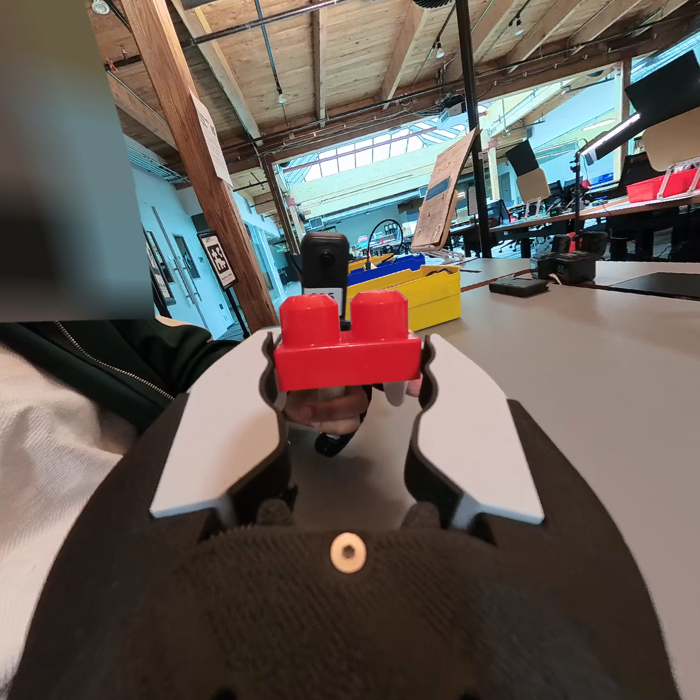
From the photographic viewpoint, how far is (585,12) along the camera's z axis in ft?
14.51

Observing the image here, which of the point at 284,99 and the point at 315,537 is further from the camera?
the point at 284,99

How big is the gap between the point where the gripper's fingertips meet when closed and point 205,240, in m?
1.72

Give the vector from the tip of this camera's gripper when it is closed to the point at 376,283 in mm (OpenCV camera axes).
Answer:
(67, -162, 603)

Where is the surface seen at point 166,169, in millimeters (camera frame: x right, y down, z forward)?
(-2894, -2854, 4640)

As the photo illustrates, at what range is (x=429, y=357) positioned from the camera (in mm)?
120

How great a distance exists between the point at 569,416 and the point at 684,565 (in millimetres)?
132

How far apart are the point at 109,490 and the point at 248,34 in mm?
4851

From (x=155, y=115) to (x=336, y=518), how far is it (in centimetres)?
555.1

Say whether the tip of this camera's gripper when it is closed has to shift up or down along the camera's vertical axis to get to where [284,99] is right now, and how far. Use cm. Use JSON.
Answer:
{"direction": "up", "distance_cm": 374.6}

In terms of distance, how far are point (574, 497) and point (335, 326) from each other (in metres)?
0.09

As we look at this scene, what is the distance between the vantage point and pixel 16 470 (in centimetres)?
20.0

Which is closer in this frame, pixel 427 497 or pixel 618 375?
pixel 427 497

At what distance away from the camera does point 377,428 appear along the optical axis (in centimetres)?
32.9

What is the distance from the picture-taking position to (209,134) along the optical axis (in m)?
1.68

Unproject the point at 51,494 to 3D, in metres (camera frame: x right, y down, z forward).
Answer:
(-0.220, 0.106, 0.216)

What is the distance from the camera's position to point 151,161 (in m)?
4.32

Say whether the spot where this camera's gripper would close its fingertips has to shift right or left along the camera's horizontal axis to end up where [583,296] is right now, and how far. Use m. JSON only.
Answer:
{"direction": "right", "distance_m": 0.423}

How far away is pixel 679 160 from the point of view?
1.44 meters

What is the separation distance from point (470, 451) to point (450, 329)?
0.52m

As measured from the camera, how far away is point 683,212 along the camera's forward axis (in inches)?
59.37

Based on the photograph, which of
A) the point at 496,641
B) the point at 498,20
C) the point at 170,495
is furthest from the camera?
the point at 498,20

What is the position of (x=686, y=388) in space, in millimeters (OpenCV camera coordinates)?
(298, 34, 260)

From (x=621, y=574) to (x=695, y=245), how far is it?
7.813 feet

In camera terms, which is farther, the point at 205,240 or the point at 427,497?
the point at 205,240

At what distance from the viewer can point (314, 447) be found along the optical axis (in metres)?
0.33

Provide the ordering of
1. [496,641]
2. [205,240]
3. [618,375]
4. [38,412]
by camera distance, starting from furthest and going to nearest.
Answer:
[205,240] → [618,375] → [38,412] → [496,641]
